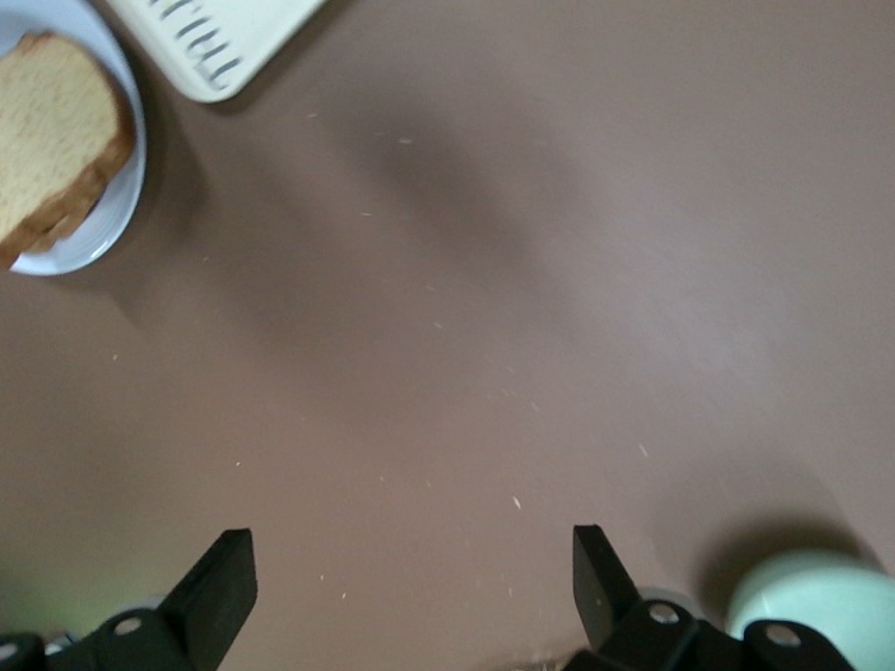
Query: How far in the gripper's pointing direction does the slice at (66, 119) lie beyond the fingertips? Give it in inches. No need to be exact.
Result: 9 in
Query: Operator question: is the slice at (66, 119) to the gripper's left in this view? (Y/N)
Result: Y
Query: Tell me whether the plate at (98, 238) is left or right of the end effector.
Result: left
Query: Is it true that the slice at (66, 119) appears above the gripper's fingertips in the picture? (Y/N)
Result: Y
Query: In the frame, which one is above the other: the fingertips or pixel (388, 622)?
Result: the fingertips
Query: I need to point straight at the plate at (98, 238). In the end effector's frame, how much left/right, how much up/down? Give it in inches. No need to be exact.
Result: left by 10 in, up by 4 in
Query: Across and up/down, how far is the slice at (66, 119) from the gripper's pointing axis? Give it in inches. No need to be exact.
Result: left by 10 in, up by 7 in
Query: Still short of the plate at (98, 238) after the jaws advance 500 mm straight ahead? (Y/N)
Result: N
